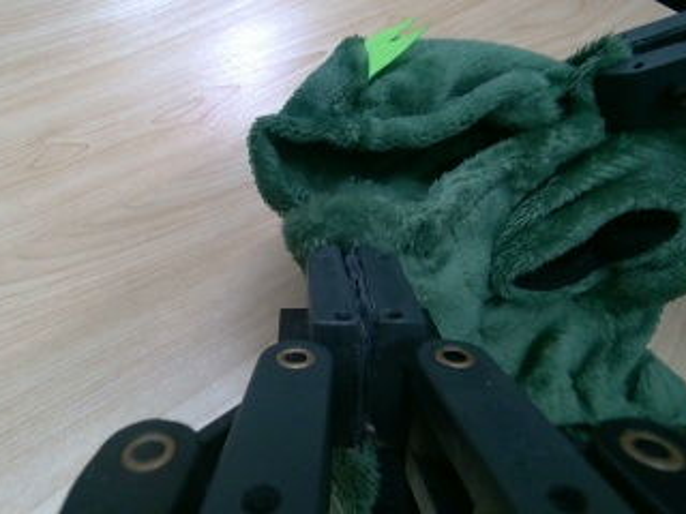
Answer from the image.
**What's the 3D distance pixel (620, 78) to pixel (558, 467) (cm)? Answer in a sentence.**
The Euclidean distance from pixel (620, 78) to pixel (558, 467) measures 14 cm.

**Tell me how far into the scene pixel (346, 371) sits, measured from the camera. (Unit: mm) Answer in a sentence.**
The distance between the lens and pixel (346, 371) is 80 mm.

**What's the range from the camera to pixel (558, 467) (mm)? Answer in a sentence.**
Pixel (558, 467) is at a depth of 52 mm.

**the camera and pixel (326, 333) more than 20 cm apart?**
no

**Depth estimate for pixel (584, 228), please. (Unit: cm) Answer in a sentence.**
The distance between the lens and pixel (584, 228) is 15 cm.

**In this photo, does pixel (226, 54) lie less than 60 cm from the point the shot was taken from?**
yes

